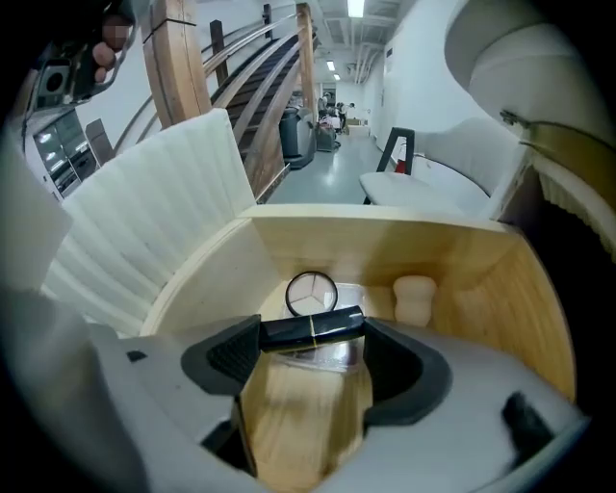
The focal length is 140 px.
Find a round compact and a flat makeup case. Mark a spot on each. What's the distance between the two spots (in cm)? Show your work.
Round compact: pixel (310, 294), depth ~ 12.7 cm
Flat makeup case: pixel (339, 354), depth ~ 11.3 cm
Gap in the image plane ~ 6.1 cm
Depth gap = 12.7 - 11.3 = 1.4 cm
Distance = sqrt(gap in the image plane**2 + depth gap**2) = sqrt(6.1**2 + 1.4**2) = 6.3 cm
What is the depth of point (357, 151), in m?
2.291
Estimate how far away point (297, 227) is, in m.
0.100
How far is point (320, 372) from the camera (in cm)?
10.7
